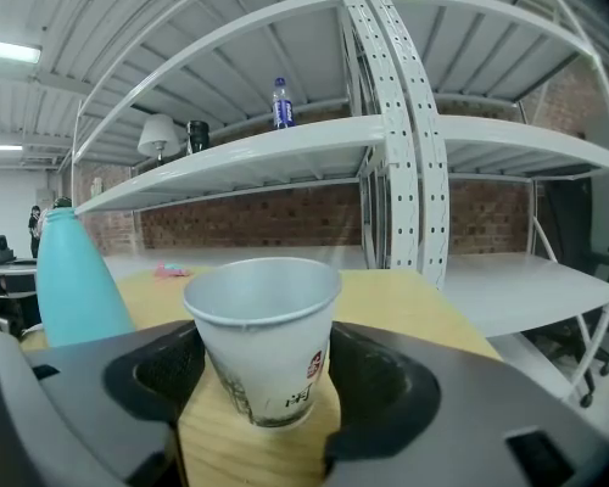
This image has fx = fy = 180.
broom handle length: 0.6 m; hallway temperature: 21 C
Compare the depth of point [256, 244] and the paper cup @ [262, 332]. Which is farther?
Point [256, 244]
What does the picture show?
A gripper's two jaws are around a white cup above a wooden-looking table, with a turquoise object to the left and white metal shelves behind.
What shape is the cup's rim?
Round
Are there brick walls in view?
Yes, behind the shelves.
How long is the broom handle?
0.6 m
